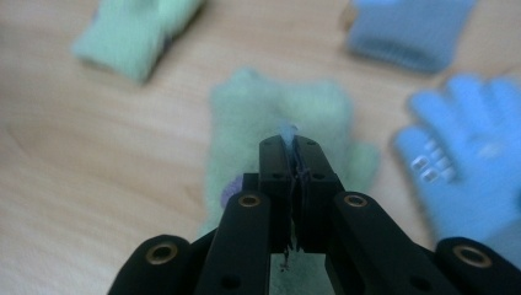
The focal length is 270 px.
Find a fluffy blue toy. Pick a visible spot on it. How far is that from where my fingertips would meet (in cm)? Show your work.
Where the fingertips would meet: at (281, 162), depth ~ 11.2 cm
Fluffy blue toy: at (406, 31), depth ~ 15.4 cm
Ahead = object depth - fingertip depth = 15.4 - 11.2 = 4.2 cm
Right of the fingertips ~ 7.6 cm
Down from the fingertips ~ -7.4 cm
Total distance = sqrt(ahead**2 + right**2 + down**2) = sqrt(4.2**2 + 7.6**2 + (-7.4)**2) = 11.4 cm
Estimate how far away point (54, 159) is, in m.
0.15
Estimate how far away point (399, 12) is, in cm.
16.6
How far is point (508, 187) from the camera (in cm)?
11.7
